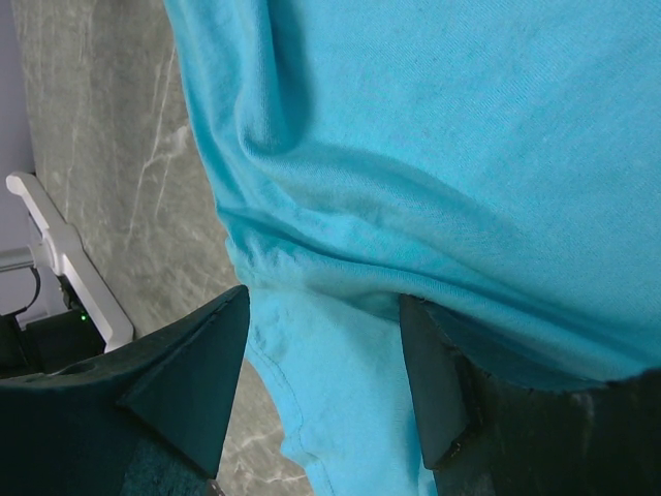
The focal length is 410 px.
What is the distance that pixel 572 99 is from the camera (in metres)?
0.100

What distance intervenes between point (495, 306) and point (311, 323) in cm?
8.7

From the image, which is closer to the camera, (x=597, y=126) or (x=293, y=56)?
(x=597, y=126)

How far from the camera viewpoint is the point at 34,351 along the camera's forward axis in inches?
16.16

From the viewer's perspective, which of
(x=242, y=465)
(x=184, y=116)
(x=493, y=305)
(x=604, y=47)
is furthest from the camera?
(x=242, y=465)

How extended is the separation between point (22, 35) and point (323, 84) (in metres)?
0.478

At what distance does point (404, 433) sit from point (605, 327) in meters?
0.093

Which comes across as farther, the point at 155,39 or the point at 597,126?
the point at 155,39

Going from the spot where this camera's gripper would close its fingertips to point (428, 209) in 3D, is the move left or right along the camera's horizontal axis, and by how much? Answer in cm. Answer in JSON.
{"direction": "right", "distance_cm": 3.4}

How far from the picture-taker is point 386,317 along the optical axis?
158 mm

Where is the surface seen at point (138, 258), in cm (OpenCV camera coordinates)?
(-17.0, 1.1, 34.3)

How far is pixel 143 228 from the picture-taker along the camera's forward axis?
0.321 m

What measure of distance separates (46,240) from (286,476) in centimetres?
40.4

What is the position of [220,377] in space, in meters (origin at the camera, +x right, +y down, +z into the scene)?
(-0.033, 0.037, 0.114)

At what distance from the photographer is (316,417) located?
0.199 metres

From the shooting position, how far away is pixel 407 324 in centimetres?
13.6

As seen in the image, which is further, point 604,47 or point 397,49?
point 397,49

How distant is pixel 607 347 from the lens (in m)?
0.108

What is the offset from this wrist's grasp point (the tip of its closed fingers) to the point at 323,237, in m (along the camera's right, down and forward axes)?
(-0.001, -0.022, 0.015)

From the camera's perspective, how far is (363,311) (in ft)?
0.537

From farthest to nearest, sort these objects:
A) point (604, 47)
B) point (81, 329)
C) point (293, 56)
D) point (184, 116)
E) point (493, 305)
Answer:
point (81, 329)
point (184, 116)
point (293, 56)
point (493, 305)
point (604, 47)

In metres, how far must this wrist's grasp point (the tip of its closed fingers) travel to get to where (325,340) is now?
0.039

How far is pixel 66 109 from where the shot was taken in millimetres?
391

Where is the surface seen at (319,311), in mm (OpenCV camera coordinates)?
(-8, 28, 177)

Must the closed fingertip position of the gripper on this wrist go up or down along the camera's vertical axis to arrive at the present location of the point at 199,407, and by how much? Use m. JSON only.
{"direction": "down", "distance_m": 0.021}

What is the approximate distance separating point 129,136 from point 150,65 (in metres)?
0.069
